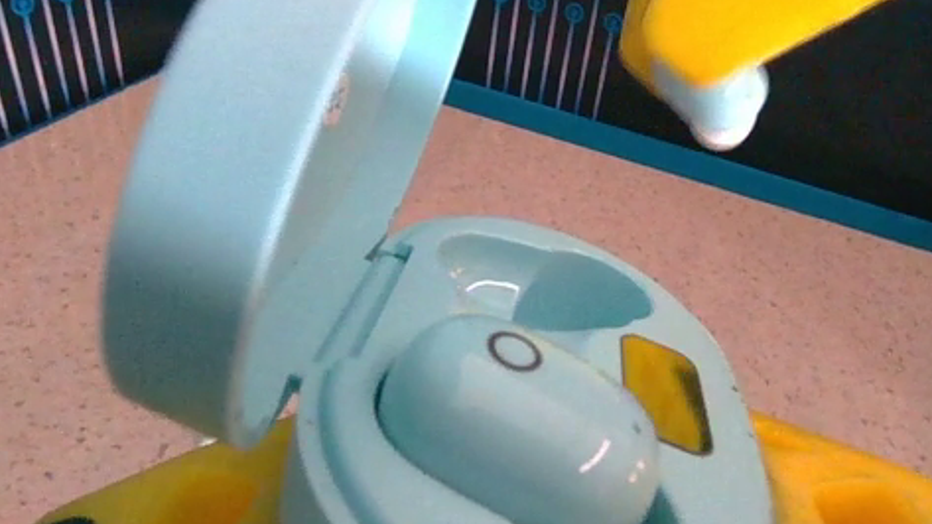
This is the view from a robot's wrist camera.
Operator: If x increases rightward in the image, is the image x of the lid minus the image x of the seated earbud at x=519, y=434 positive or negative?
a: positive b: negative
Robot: b: negative
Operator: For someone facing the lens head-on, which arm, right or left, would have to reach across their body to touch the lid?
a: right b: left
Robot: b: left
